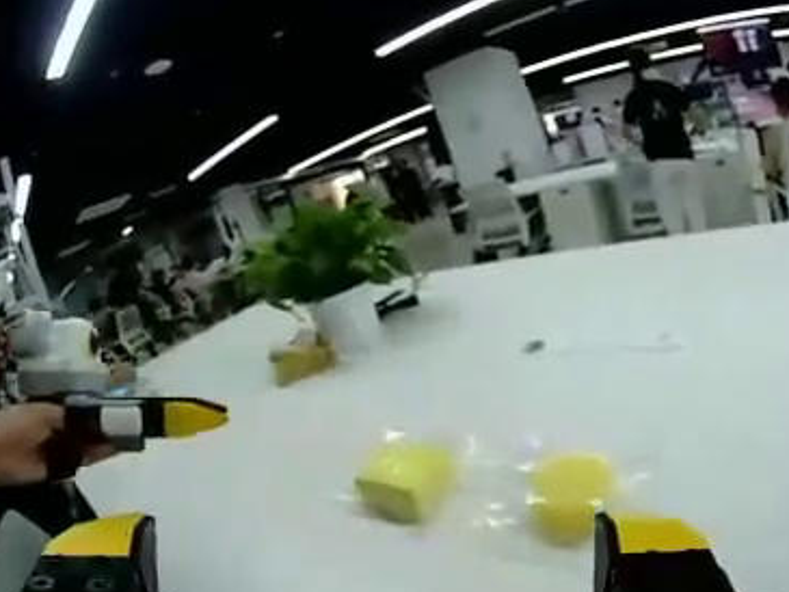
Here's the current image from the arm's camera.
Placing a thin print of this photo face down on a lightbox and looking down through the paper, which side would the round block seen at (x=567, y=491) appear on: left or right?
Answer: left
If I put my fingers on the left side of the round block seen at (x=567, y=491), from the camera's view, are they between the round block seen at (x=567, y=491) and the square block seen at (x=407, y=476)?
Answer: yes
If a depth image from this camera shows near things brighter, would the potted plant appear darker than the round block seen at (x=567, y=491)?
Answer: yes
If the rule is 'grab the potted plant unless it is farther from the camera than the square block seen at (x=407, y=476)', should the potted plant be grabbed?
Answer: no
